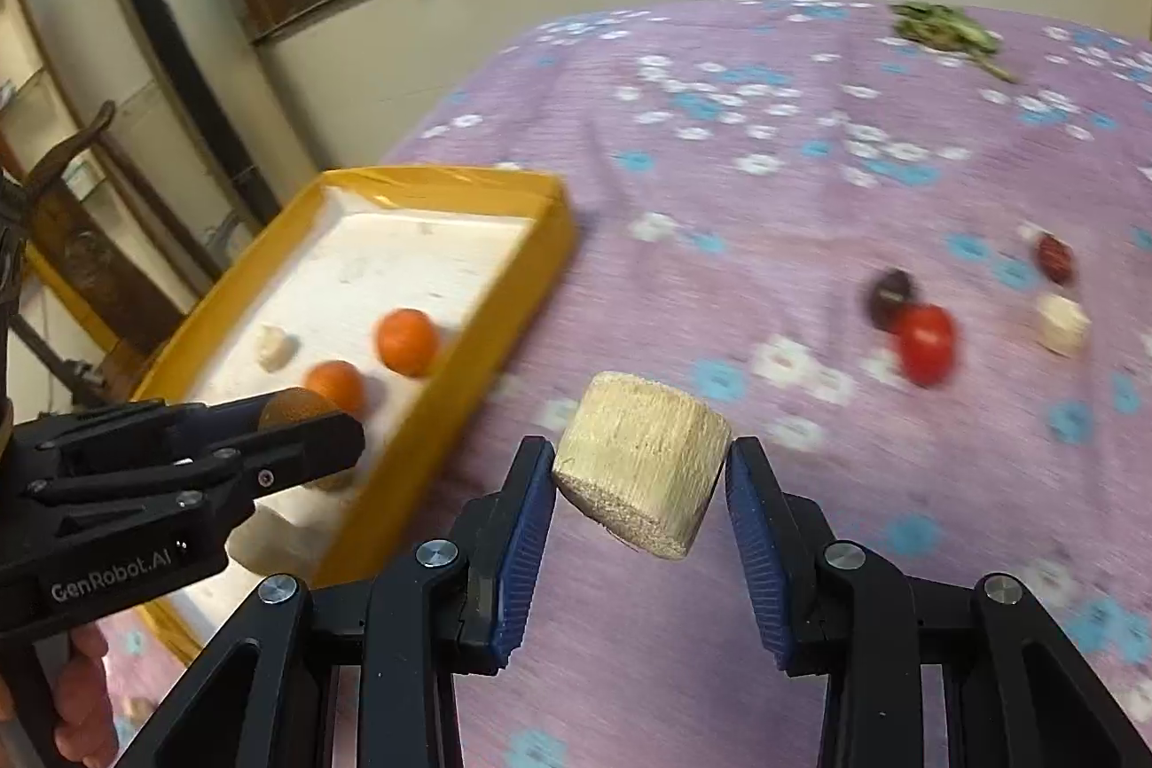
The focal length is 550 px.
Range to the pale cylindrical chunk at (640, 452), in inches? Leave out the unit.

4.1

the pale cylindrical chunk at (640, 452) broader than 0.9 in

yep

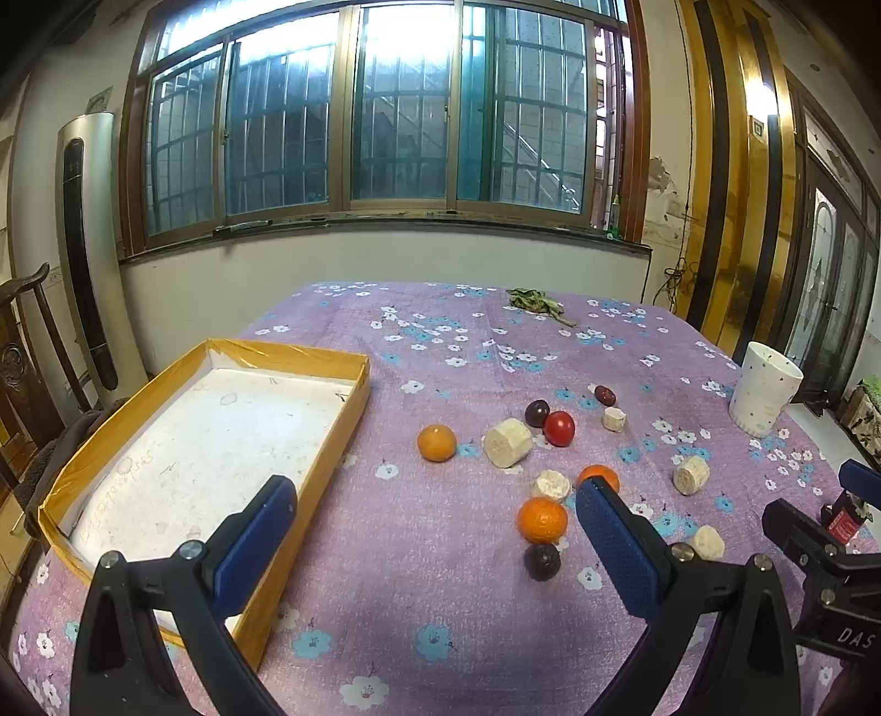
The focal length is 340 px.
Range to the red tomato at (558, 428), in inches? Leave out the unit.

11.4

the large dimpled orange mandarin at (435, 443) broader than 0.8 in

yep

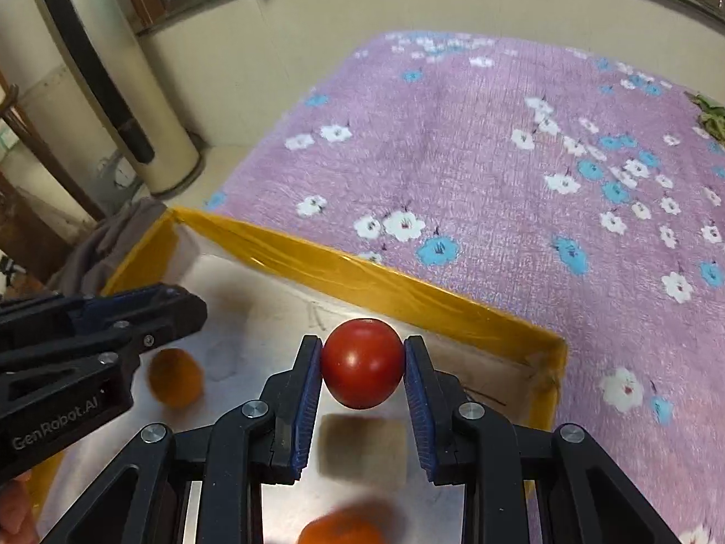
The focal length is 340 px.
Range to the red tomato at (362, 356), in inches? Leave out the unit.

4.1

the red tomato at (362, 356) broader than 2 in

nope

